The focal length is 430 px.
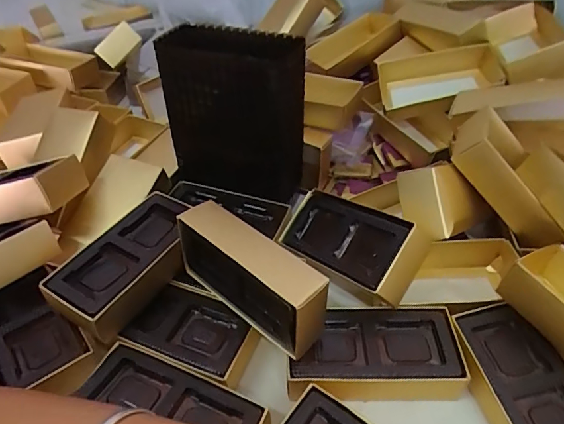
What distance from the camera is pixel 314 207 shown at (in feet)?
1.23

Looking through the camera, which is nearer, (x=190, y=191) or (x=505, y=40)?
(x=190, y=191)

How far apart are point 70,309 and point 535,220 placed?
345 millimetres

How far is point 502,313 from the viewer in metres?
0.31

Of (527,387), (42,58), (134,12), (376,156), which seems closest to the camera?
(527,387)

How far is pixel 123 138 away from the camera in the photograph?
53.7 cm

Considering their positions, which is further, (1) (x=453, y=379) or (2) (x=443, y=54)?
(2) (x=443, y=54)

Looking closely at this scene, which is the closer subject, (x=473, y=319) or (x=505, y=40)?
(x=473, y=319)

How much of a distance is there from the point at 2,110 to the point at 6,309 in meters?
0.32

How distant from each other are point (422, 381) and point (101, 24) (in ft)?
2.40

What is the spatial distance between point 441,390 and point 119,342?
21.7 cm

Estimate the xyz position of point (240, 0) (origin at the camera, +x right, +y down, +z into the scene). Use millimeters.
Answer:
(-64, -327, 673)

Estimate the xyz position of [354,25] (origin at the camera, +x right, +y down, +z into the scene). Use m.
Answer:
(0.093, -0.239, 0.558)

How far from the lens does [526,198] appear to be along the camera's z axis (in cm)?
33.2

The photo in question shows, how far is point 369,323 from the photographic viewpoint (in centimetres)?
31.0

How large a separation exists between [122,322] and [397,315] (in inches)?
7.61

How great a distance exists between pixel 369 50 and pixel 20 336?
0.45 meters

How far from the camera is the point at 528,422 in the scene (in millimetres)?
259

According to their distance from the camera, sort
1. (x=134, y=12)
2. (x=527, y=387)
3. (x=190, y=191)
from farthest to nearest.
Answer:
(x=134, y=12), (x=190, y=191), (x=527, y=387)

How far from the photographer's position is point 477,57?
459 mm

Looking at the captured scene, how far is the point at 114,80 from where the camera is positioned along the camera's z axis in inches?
24.03

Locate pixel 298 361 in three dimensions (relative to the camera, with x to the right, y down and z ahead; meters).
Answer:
(0.011, 0.098, 0.284)

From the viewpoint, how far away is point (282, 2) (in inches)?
22.05
